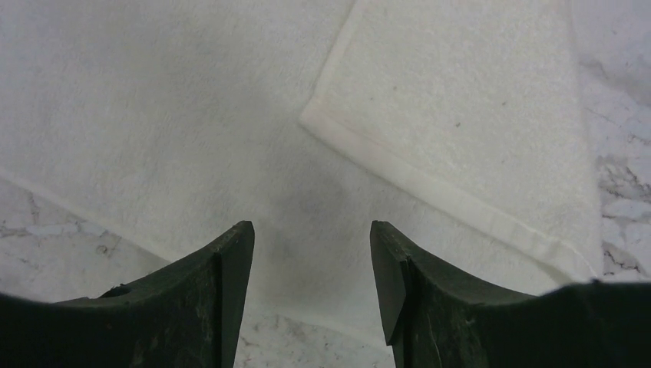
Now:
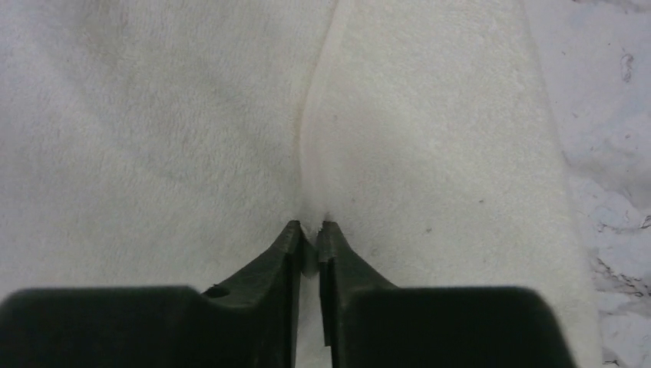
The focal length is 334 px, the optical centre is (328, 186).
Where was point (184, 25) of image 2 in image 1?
out of view
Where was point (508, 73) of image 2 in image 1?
out of view
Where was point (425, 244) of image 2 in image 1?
[477, 141]
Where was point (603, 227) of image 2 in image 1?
[633, 138]
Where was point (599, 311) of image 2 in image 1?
[625, 218]
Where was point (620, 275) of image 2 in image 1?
[645, 185]
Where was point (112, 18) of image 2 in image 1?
out of view
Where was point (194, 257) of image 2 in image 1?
[278, 137]
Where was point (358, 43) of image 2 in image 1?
out of view
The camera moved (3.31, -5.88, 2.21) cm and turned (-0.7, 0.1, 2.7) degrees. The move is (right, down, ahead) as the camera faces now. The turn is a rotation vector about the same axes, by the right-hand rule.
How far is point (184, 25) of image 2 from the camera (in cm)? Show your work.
Same point in image 1: out of view, so can't triangulate
Depth by eye ≈ 13.3 cm
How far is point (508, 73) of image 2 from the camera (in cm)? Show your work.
Same point in image 1: out of view, so can't triangulate
Depth by eye ≈ 14.7 cm
